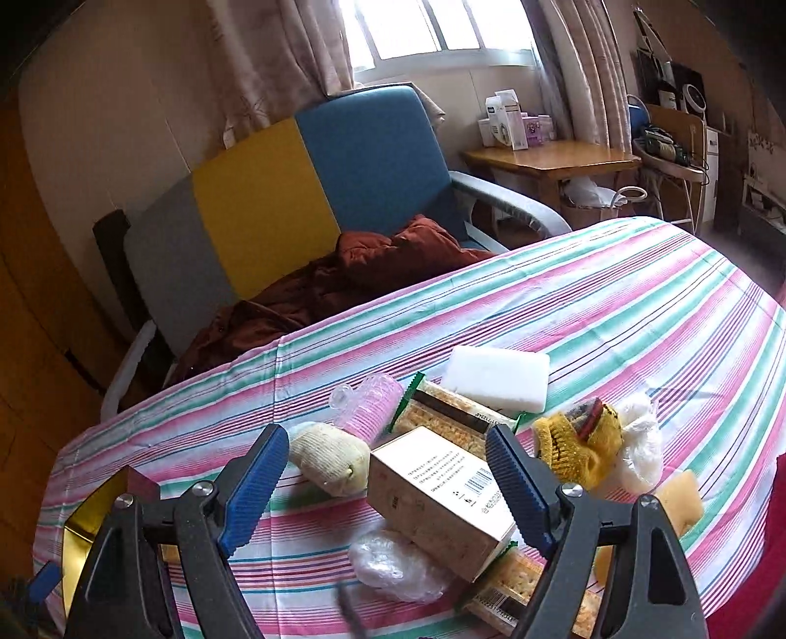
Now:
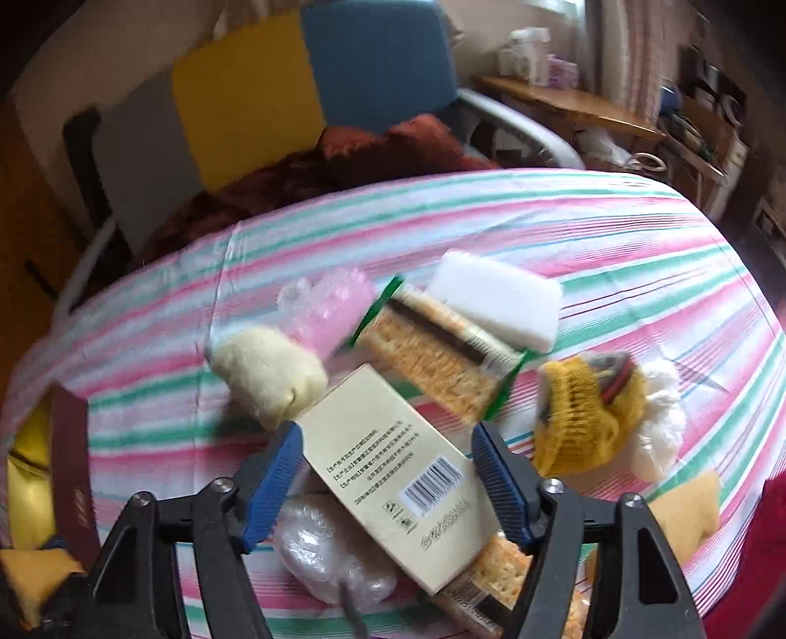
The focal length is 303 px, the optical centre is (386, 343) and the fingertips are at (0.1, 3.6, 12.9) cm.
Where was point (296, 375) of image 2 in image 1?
[352, 455]
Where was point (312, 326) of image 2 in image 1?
[358, 419]
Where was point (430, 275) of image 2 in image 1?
[443, 369]
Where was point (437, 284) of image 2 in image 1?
[449, 376]
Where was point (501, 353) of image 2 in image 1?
[500, 421]
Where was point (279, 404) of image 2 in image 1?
[341, 476]
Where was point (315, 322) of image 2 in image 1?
[360, 416]
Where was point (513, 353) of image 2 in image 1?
[509, 419]
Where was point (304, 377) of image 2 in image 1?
[358, 456]
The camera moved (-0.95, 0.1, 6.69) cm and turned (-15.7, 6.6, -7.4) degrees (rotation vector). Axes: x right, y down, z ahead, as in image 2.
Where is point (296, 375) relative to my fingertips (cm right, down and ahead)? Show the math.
In image 1: (352, 455)
Lens distortion: small
Corrected for the turn = (352, 455) rotated by (15.7, -6.6, 7.4) degrees = (310, 362)
Shift in x = 310 − 296 = 14 px
Pixels from centre = 310 − 386 = -76 px
Depth = (focal length × move right − pixels from centre × move ahead) / shift = (303 × (-0.95) − (-76) × 6.69) / 14 = (-287.85 − (-508.44)) / 14 = 220.59 / 14 = 15.8 cm
Right of the camera ≈ -4.8 cm
Down from the camera ≈ 1.8 cm
From the fingertips = (right, down, depth) − fingertips = (-4.8, 1.8, 15.8) − (0.1, 3.6, 12.9) = (-4.9, -1.8, 2.9) cm
Between the fingers? no
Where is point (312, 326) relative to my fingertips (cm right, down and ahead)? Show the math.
In image 1: (358, 419)
Lens distortion: small
Corrected for the turn = (358, 419) rotated by (15.7, -6.6, 7.4) degrees = (319, 329)
Shift in x = 319 − 312 = 7 px, too small to triangulate
Depth by eye ≈ 18.3 cm
Right of the camera = (x − centre x) × depth / focal length = (312 − 386) × 18.3 / 303 = -4.5 cm
Down from the camera = (y − centre y) × depth / focal length = (326 − 343) × 18.3 / 303 = -1.0 cm
From the fingertips = (right, down, depth) − fingertips = (-4.5, -1.0, 18.3) − (0.1, 3.6, 12.9) = (-4.6, -4.6, 5.4) cm
Between the fingers? no
